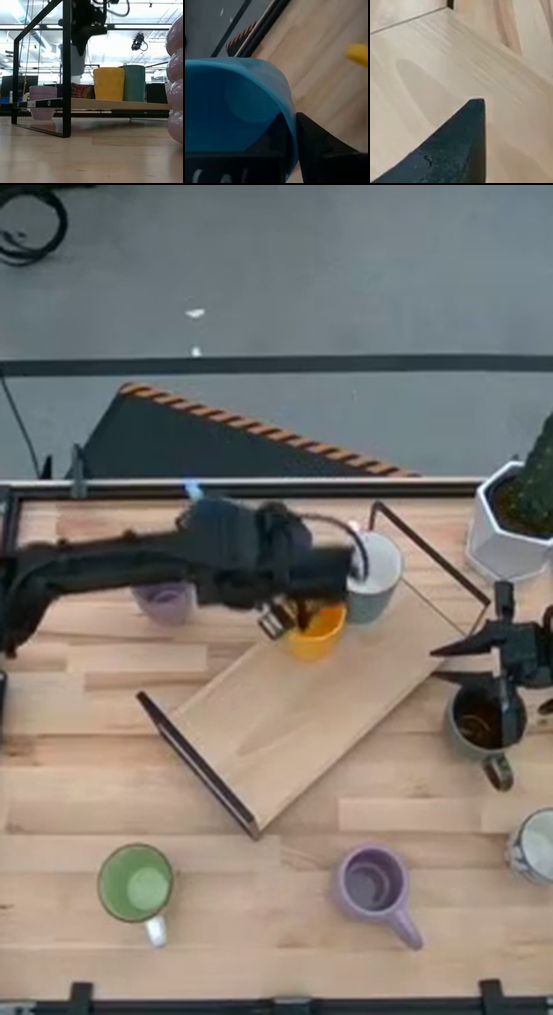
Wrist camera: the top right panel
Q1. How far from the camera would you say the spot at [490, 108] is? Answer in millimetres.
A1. Estimated at 352 millimetres.

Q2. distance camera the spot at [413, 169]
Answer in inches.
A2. The camera is 2.7 inches from the spot at [413, 169].

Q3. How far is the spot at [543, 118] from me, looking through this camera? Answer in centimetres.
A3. It's 34.8 centimetres away.

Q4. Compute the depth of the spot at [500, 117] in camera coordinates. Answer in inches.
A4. Its depth is about 13.6 inches.

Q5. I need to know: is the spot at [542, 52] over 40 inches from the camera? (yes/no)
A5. no

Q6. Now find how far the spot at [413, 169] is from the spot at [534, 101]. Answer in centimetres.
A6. Around 30.4 centimetres.

